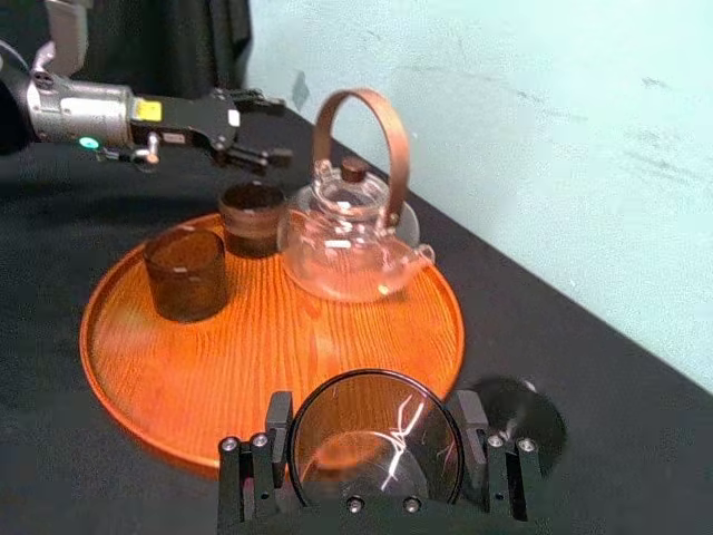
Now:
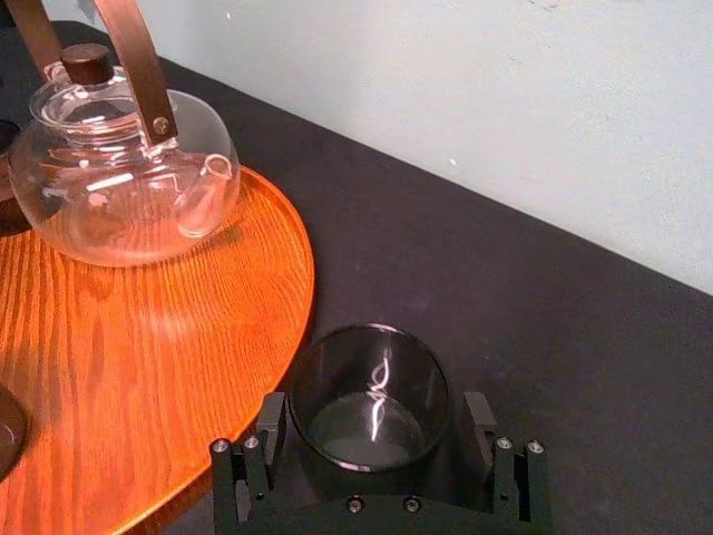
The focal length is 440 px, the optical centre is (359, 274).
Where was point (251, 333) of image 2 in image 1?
[413, 368]
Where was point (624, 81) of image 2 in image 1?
out of view
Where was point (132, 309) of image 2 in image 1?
[333, 330]
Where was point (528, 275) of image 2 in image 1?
[624, 384]
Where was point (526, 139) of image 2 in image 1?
[639, 280]
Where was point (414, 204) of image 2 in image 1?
[538, 307]
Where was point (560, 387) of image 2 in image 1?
[639, 470]
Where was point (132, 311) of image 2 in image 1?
[333, 331]
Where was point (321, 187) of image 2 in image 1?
[466, 277]
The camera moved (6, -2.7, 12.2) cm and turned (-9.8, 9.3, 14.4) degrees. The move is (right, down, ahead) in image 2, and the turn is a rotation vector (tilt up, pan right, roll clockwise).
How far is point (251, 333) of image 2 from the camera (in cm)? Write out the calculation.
Same point in image 1: (413, 368)
Lens distortion: small
With the camera's turn undone = (413, 368) rotated by (9.8, -9.3, -14.4) degrees = (353, 284)
Disparity in x = 353 - 251 = 102 px
Pixels from centre = 353 - 359 = -6 px
Depth = (focal length * move right - pixels from centre * move ahead) / disparity = (440 * 6 - (-6) * 12.2) / 102 = (2640 - (-73.2)) / 102 = 2713.2 / 102 = 26.6 cm
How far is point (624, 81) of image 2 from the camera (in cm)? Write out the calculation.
Same point in image 1: out of view, so can't triangulate
Depth by eye ~ 26.9 cm
